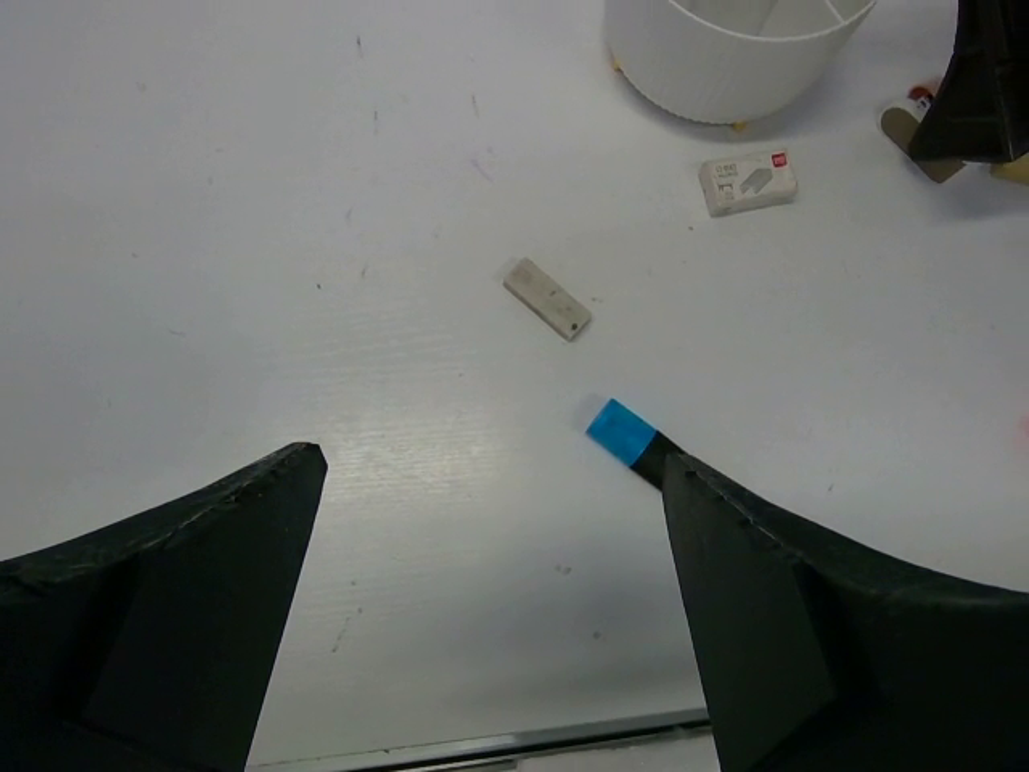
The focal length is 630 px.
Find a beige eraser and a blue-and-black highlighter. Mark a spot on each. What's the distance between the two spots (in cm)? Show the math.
Beige eraser: pixel (547, 299), depth ≈ 37.4 cm
Blue-and-black highlighter: pixel (619, 430), depth ≈ 35.7 cm
Gap across the image ≈ 8.6 cm
Depth gap = 37.4 - 35.7 = 1.7 cm
Distance = sqrt(gap across the image^2 + depth gap^2) = sqrt(8.6^2 + 1.7^2) = 8.8 cm
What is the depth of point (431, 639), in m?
0.348
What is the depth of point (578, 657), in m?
0.349
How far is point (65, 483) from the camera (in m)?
0.357
